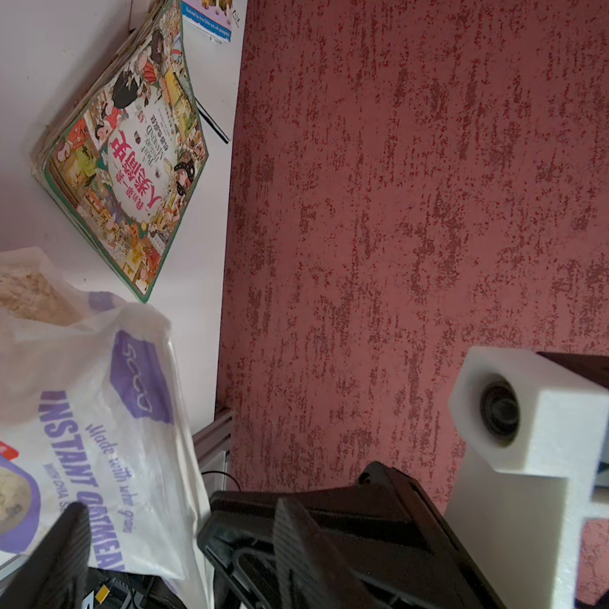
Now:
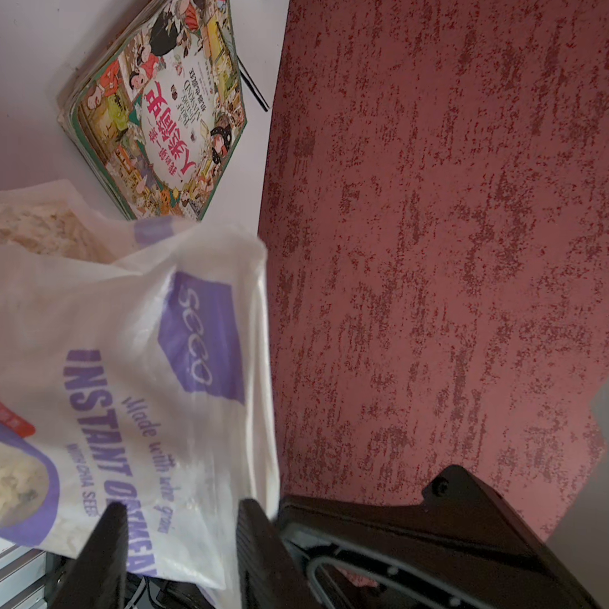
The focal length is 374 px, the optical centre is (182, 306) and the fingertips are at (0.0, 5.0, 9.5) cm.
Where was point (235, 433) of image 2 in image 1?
[173, 448]
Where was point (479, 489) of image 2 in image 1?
[389, 480]
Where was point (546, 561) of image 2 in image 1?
[422, 526]
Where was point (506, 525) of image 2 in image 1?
[400, 504]
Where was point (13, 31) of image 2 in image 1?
out of view
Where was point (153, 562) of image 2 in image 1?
[121, 559]
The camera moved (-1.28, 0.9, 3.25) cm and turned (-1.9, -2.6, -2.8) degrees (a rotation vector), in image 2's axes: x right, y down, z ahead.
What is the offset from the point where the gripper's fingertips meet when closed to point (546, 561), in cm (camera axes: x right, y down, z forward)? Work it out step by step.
In image 1: (422, 526)
Lens distortion: small
Corrected for the turn = (422, 526) rotated by (1.9, 2.6, 2.8) degrees = (431, 528)
Shift in x = 431 − 546 = -115 px
Pixels from centre = 431 − 182 = 249 px
Depth = (focal length × move right − pixels from centre × move ahead) ÷ shift = (374 × (-1.28) − 249 × 3.25) ÷ (-115) = (-478.72 − 809.25) ÷ (-115) = -1287.97 ÷ (-115) = 11.2 cm
Right of the camera ≈ 10.9 cm
Down from the camera ≈ 7.2 cm
From the fingertips = (right, down, depth) − fingertips = (10.9, 7.2, 11.2) − (0.0, 5.0, 9.5) = (10.9, 2.2, 1.7) cm
Between the fingers? no
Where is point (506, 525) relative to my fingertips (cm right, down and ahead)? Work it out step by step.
In image 1: (400, 504)
Lens distortion: small
Corrected for the turn = (400, 504) rotated by (1.9, 2.6, 2.8) degrees = (409, 504)
Shift in x = 409 − 506 = -97 px
Pixels from centre = 409 − 182 = 227 px
Depth = (focal length × move right − pixels from centre × move ahead) ÷ shift = (374 × (-1.28) − 227 × 3.25) ÷ (-97) = (-478.72 − 737.75) ÷ (-97) = -1216.47 ÷ (-97) = 12.5 cm
Right of the camera ≈ 10.9 cm
Down from the camera ≈ 6.8 cm
From the fingertips = (right, down, depth) − fingertips = (10.9, 6.8, 12.5) − (0.0, 5.0, 9.5) = (10.9, 1.8, 3.0) cm
Between the fingers? no
